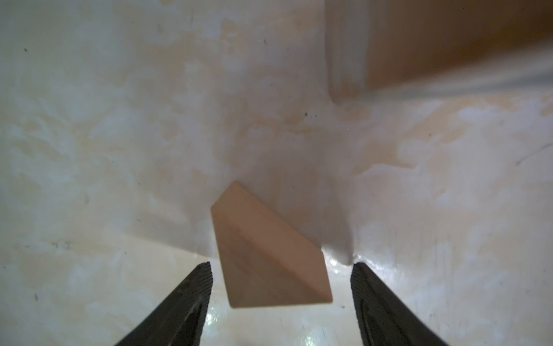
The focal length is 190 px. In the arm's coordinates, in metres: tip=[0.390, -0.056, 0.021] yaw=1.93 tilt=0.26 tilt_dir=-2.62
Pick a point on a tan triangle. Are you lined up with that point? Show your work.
Tan triangle: at (273, 265)
Where the gripper would land: (278, 275)
Offset right in the picture ≈ 0.000 m
Offset up in the picture ≈ 0.019 m
Picture right, in the arm's axes = (cos(yaw), sin(yaw)) = (cos(1.93), sin(1.93)) = (-0.352, 0.936)
Picture up, in the arm's axes = (-sin(yaw), cos(yaw)) = (-0.936, -0.352)
Move = offset right × picture right + offset up × picture up = 0.000 × (-0.352, 0.936) + 0.019 × (-0.936, -0.352) = (-0.018, -0.007) m
Target = tip + move = (0.390, -0.056) + (-0.018, -0.007) = (0.372, -0.063) m
Distance to move = √((-0.018)² + (-0.007)²) = 0.019 m
Lined up (within 0.02 m)? 0.019 < 0.02, so yes
